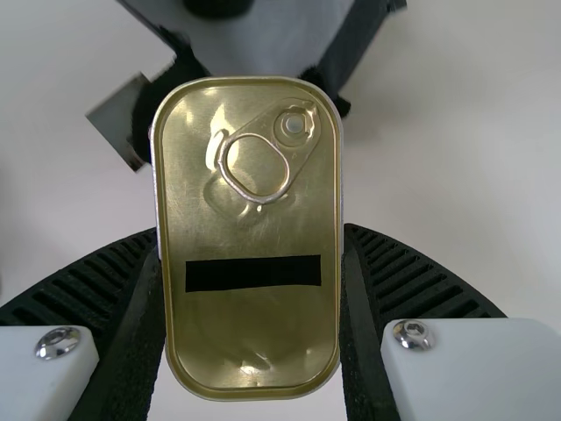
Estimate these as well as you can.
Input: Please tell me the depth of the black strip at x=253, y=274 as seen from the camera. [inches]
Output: Around 4.1 inches.
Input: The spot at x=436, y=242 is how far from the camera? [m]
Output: I'd estimate 0.263 meters.
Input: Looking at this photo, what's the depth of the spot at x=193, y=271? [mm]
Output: I'd say 103 millimeters.
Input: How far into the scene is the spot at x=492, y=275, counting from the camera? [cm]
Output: That's 25.7 centimeters.
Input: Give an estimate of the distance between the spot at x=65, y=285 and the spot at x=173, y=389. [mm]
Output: Estimated: 199 millimeters.
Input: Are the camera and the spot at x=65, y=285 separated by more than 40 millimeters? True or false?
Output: True.
